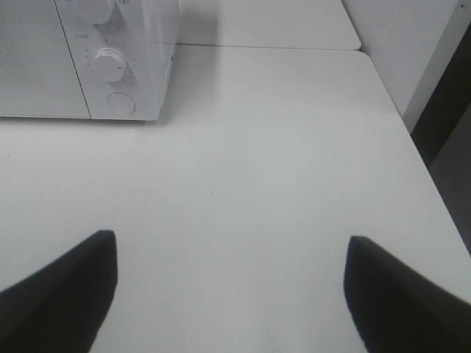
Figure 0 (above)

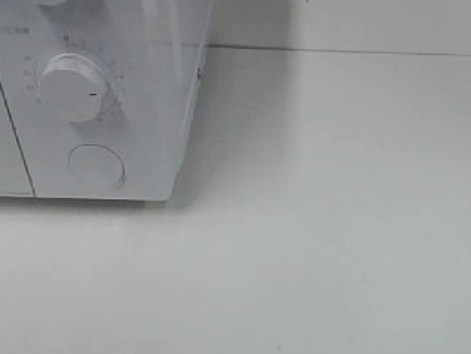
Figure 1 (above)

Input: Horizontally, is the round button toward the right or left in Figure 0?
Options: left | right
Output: left
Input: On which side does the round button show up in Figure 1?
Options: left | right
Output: left
